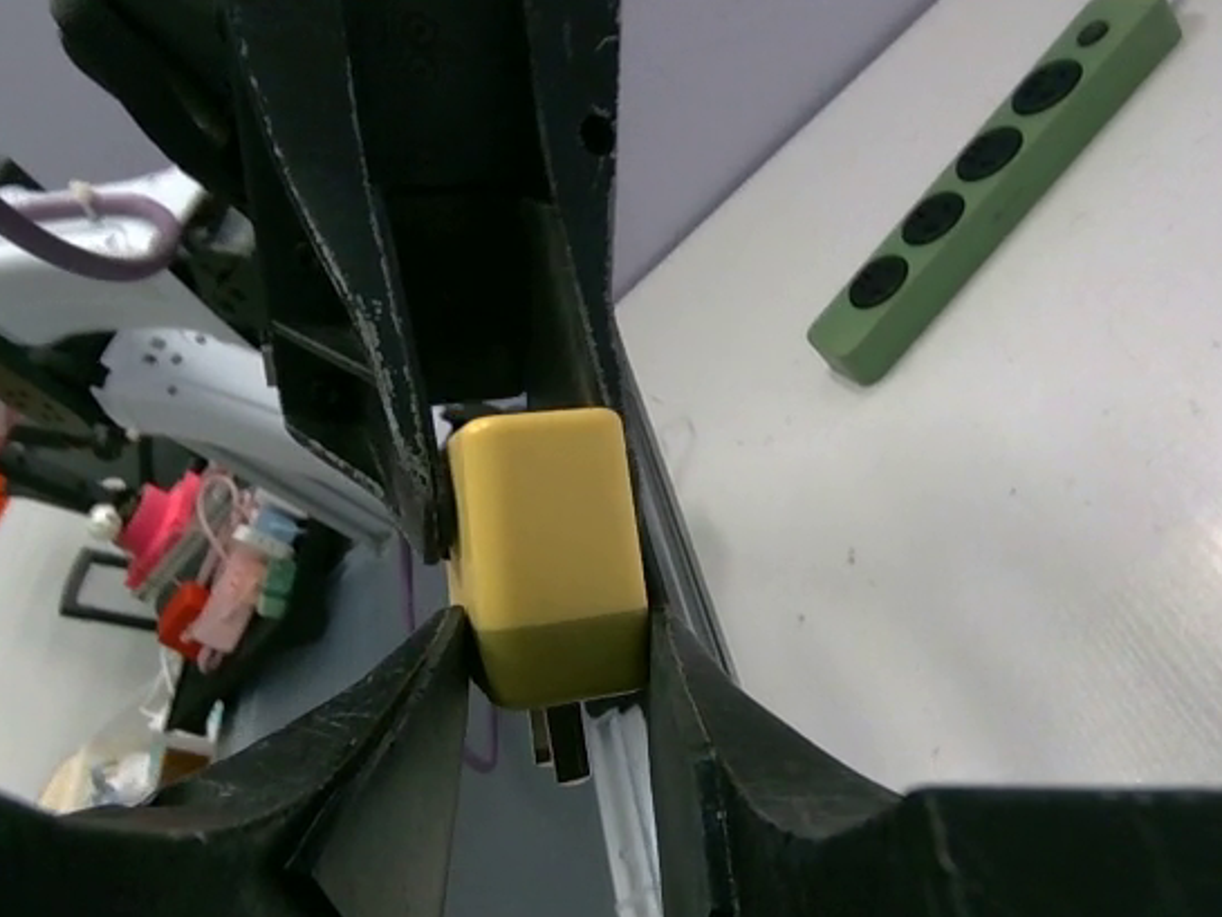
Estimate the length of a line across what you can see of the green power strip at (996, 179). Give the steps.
Real span ≈ 4.9 cm
Endpoints: (963, 150), (1029, 208)
Span in the image = √((1029 - 963)² + (208 - 150)²) = 88 px
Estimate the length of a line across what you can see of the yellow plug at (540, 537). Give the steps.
Real span ≈ 4.4 cm
Endpoints: (523, 414), (564, 702)
Span in the image = √((564 - 523)² + (702 - 414)²) = 291 px
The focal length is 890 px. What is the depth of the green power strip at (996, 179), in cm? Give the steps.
Distance from the camera = focal length × real span / span in the image = 890 × 4.9 / 88 = 49.6 cm
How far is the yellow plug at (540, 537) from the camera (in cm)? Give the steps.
Distance from the camera = focal length × real span / span in the image = 890 × 4.4 / 291 = 13.5 cm
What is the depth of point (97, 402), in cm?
49.3
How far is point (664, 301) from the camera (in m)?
0.72
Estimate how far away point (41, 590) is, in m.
2.08
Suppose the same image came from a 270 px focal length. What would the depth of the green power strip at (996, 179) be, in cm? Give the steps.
Distance from the camera = focal length × real span / span in the image = 270 × 4.9 / 88 = 15.0 cm
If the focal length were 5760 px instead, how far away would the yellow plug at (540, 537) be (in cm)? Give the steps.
Distance from the camera = focal length × real span / span in the image = 5760 × 4.4 / 291 = 87.1 cm
